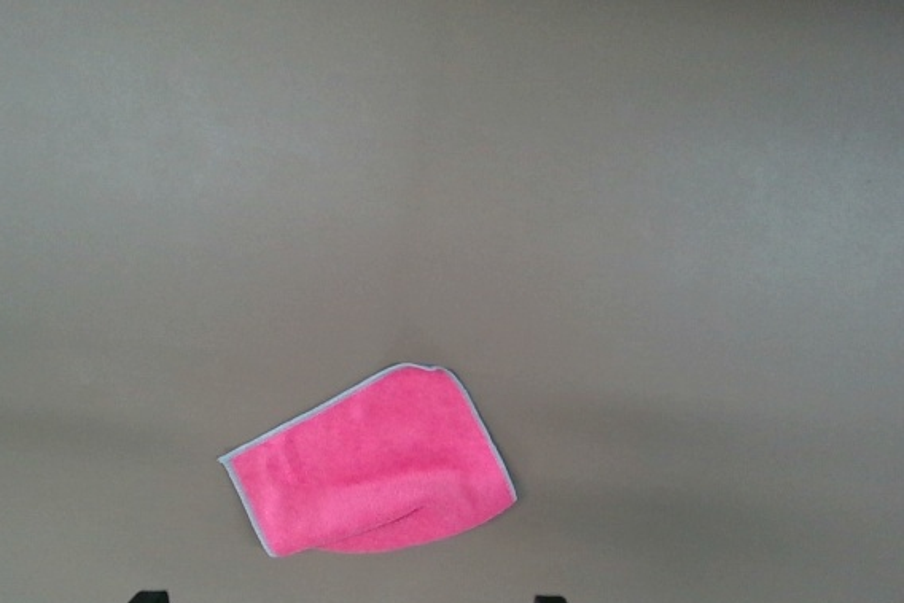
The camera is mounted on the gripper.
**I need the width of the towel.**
15.9 centimetres

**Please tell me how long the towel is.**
24.0 centimetres

